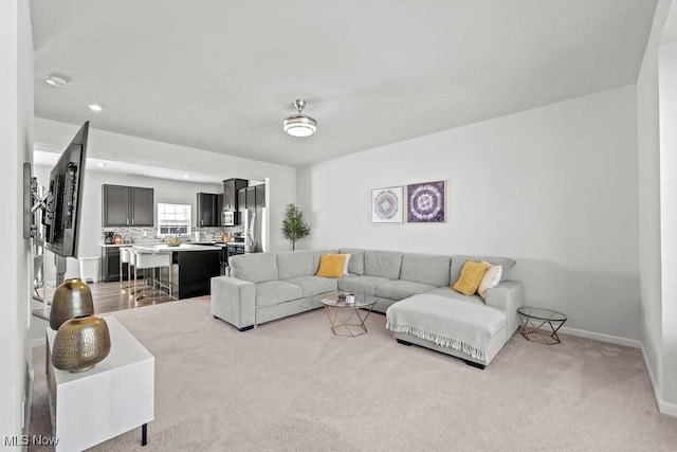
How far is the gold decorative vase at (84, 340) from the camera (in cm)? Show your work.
Endpoints: (52, 345), (111, 345)
Real span ≈ 29.0 cm
Apparent span = 111 − 52 = 59 px
Focal length ≈ 310 px
Depth = focal length × real span / apparent span = 310 × 29.0 / 59 = 152.4 cm
